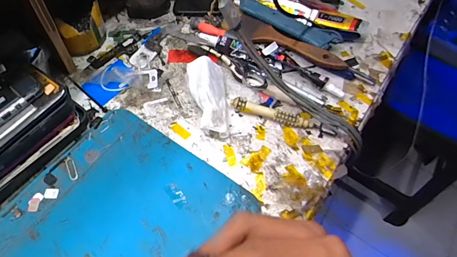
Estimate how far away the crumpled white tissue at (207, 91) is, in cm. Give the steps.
Opposite edges: (203, 56), (219, 134)
Actual span ≈ 9.1 cm
Apparent span = √((219 − 203)² + (134 − 56)²) = 80 px
Focal length ≈ 310 px
Distance = focal length × actual span / apparent span = 310 × 9.1 / 80 = 35.3 cm
